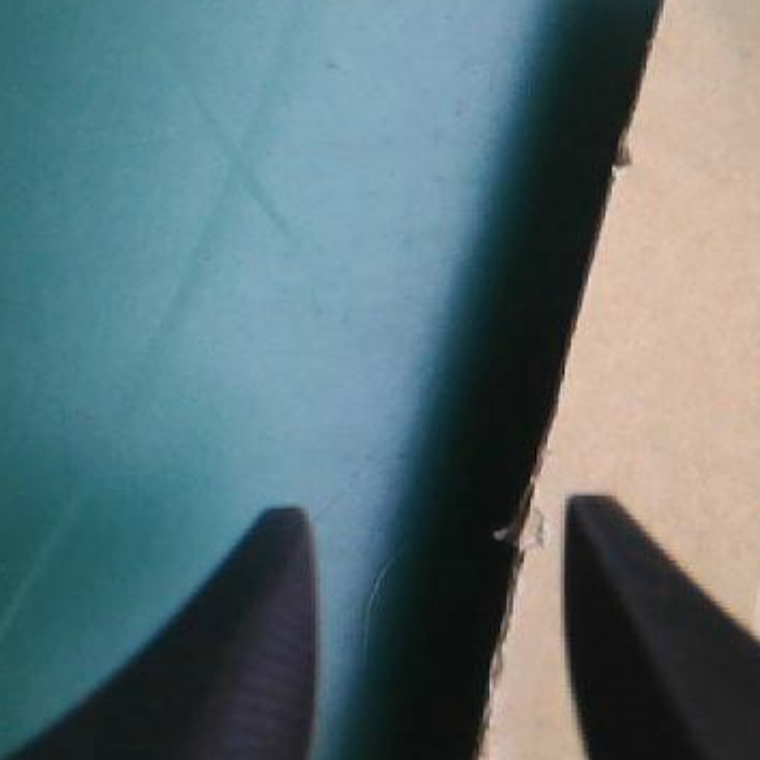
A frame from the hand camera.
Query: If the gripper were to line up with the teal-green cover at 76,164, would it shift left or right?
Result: left
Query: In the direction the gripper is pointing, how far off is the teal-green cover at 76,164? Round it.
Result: 0.12 m
